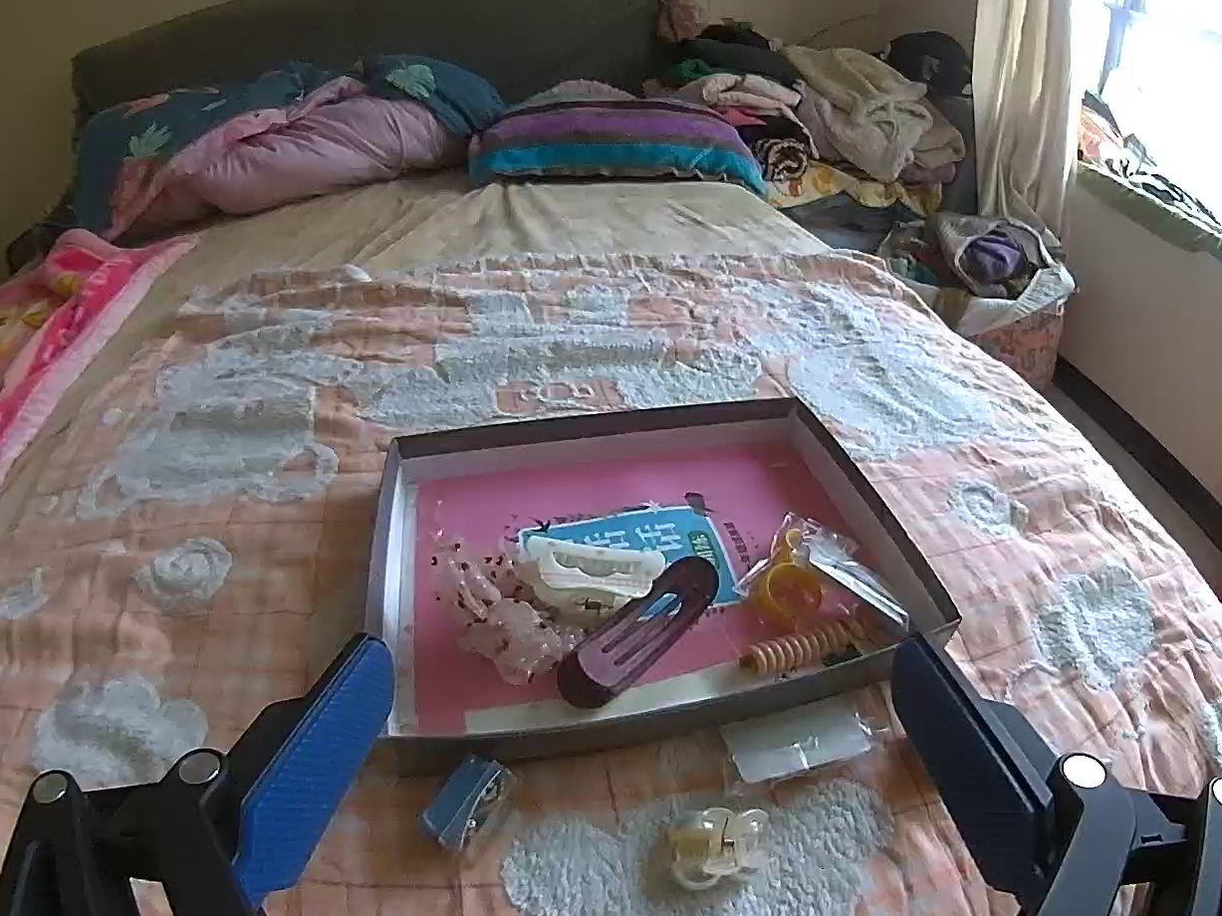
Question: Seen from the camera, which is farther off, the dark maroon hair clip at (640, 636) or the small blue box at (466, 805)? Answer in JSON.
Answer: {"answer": "dark maroon hair clip"}

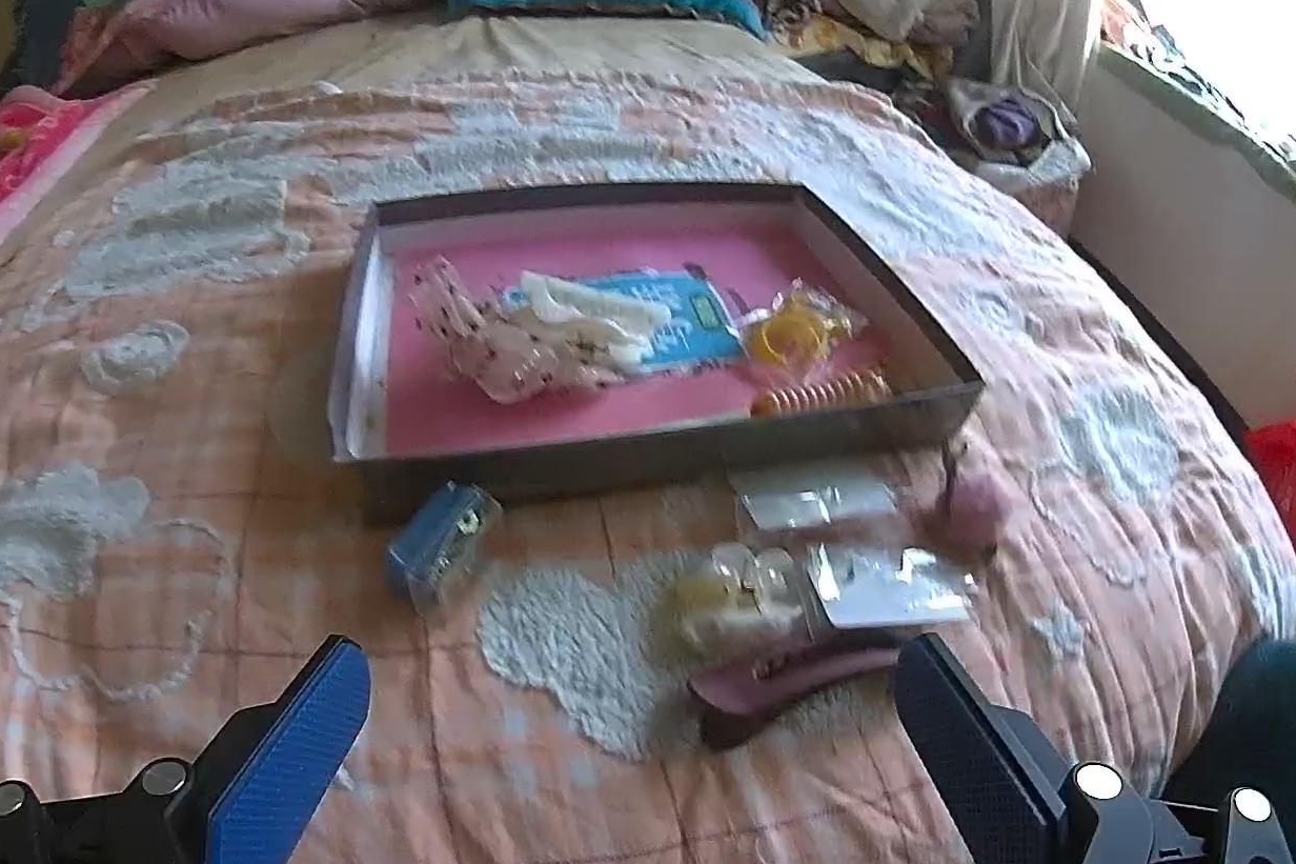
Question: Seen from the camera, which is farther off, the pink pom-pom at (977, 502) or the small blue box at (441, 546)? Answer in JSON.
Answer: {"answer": "pink pom-pom"}

